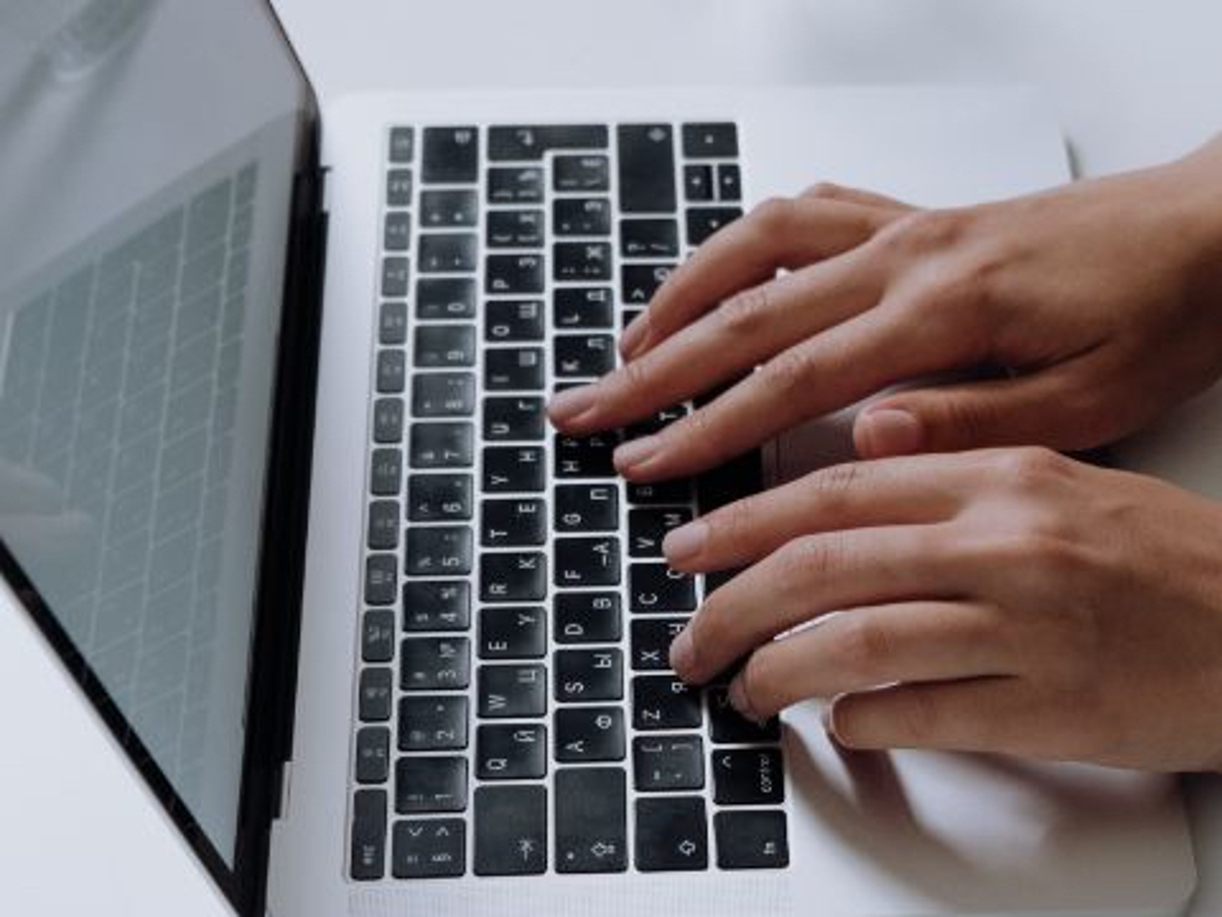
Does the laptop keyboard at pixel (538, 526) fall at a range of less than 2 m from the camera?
Yes.

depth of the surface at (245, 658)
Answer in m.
0.903 m.

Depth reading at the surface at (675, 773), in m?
0.906 m.

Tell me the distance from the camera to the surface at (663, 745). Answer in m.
0.912 m.

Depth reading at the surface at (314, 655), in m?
0.928 m.

